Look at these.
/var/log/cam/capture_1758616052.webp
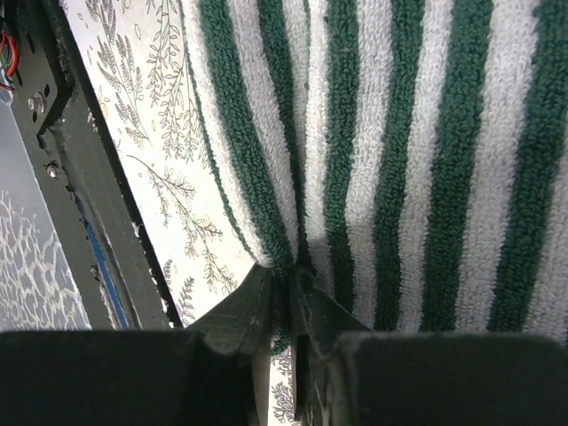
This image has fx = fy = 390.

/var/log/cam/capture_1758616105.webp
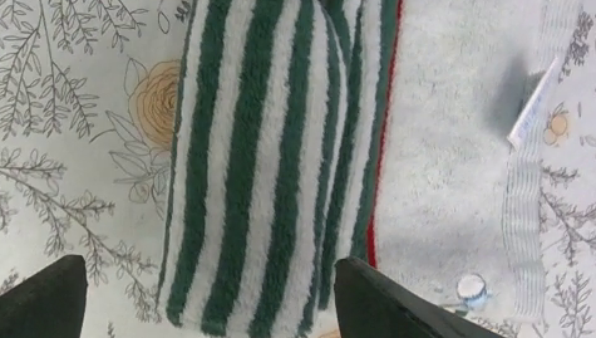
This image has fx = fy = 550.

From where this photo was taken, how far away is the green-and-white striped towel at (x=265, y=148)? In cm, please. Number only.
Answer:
18.8
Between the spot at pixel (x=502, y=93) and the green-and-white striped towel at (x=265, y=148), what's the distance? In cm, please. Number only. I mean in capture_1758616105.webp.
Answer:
13.6
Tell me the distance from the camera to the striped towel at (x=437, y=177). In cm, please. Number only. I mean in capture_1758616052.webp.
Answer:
9.3
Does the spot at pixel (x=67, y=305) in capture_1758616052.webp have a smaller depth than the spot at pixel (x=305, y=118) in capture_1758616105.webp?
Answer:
no
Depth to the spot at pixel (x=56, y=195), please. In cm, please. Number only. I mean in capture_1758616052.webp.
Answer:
29.9
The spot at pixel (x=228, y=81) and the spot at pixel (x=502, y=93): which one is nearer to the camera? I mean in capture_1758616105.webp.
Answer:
spot at pixel (x=228, y=81)
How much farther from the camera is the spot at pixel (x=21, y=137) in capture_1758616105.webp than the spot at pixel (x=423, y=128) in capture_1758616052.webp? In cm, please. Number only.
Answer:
12.2
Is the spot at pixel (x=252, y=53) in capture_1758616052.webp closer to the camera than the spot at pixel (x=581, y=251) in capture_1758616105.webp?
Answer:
yes
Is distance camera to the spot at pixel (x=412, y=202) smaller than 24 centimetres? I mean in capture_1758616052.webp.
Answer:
yes
